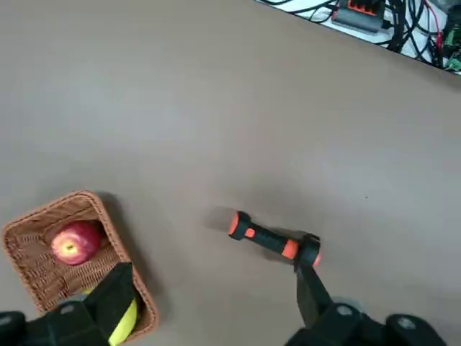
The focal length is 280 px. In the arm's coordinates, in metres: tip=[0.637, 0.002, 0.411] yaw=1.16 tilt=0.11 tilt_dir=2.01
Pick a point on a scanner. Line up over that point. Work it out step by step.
Scanner: pixel (275, 241)
Going straight down, the gripper lands at: (216, 192)
Offset right in the image: about 0.105 m
Offset up in the image: about -0.084 m
Image right, in the arm's axes = (cos(yaw), sin(yaw)) = (cos(1.16), sin(1.16)) = (0.399, 0.917)
Image up, in the arm's axes = (-sin(yaw), cos(yaw)) = (-0.917, 0.399)
Move = offset right * image right + offset up * image up = 0.105 * (0.399, 0.917) + (-0.084) * (-0.917, 0.399) = (0.119, 0.063) m
Goal = tip + move = (0.637, 0.002) + (0.119, 0.063) = (0.756, 0.065) m
Distance to move = sqrt(0.119^2 + 0.063^2) = 0.135 m
Lined up before the move (within 0.02 m)? 0.135 >= 0.02, so no
